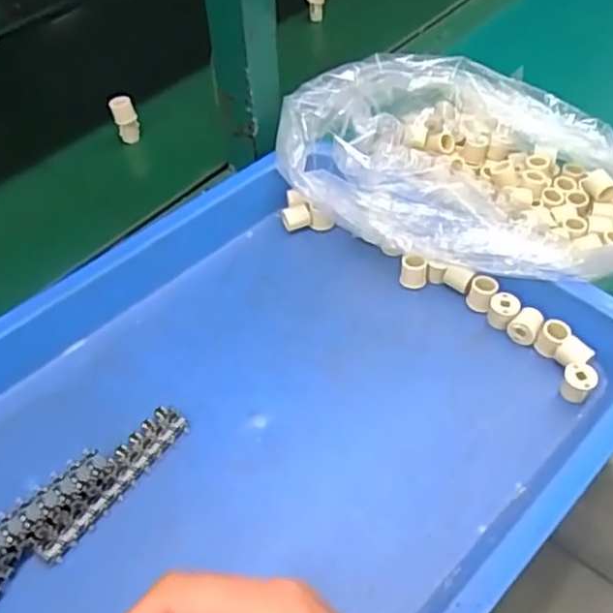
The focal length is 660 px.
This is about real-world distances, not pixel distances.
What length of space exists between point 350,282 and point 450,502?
18.5 centimetres

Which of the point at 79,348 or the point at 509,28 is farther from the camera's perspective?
the point at 509,28

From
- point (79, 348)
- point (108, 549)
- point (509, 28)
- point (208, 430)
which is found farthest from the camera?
point (509, 28)

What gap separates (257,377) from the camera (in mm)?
446

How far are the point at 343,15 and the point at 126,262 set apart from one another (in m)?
0.50

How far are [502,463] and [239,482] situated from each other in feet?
0.53

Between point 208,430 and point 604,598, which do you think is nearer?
point 208,430

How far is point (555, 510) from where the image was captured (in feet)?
1.14

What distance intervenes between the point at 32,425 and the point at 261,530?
0.17 m

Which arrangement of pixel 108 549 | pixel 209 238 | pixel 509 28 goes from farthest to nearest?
pixel 509 28 > pixel 209 238 > pixel 108 549

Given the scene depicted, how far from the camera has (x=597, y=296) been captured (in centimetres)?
44.2

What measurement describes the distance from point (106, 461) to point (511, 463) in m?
0.25

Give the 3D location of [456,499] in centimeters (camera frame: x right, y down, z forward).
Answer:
(8.9, 11.5, 39.0)

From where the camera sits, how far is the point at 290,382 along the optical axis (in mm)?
444

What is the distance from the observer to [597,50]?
2.605ft

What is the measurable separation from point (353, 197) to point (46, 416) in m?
0.26

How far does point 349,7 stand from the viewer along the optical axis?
2.678ft

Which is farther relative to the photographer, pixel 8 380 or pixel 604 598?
pixel 604 598

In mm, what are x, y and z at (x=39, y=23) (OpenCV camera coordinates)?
(-334, -354, 848)

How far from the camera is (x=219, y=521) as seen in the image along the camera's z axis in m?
0.39

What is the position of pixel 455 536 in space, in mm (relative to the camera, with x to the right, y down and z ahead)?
(85, 131, 374)

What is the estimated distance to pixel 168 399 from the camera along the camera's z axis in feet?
1.42

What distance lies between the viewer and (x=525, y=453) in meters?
0.41
